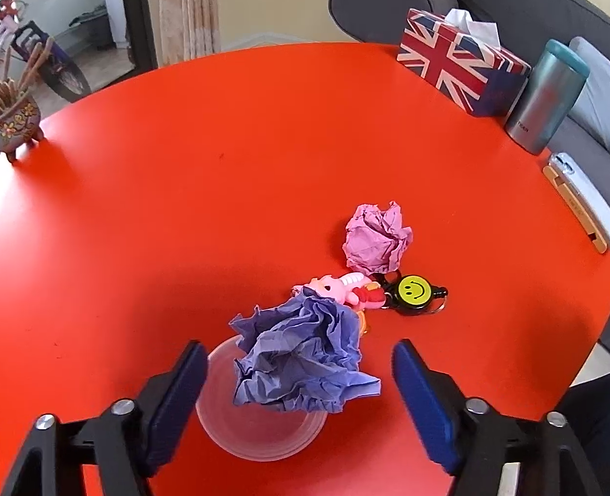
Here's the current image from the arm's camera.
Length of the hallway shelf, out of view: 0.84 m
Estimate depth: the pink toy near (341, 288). Roughly 14.8 cm from the viewpoint.
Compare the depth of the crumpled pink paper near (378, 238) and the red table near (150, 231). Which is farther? The more distant is the red table.
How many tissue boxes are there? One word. One
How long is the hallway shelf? The hallway shelf is 0.84 m long.
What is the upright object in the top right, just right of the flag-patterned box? It is a metallic bottle with a teal lid.
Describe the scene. A gripper reaches over a red table with crumpled purple and pink paper, a round pale pink dish, a pink toy and a black badge reel with a smiley face. Toward the far edge are a Union Jack tissue box, a metallic bottle with a teal lid and other items, with a dark grey sofa behind.
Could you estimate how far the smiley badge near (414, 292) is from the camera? It's about 16.5 cm away.
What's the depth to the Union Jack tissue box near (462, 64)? Roughly 29.1 cm from the viewpoint.
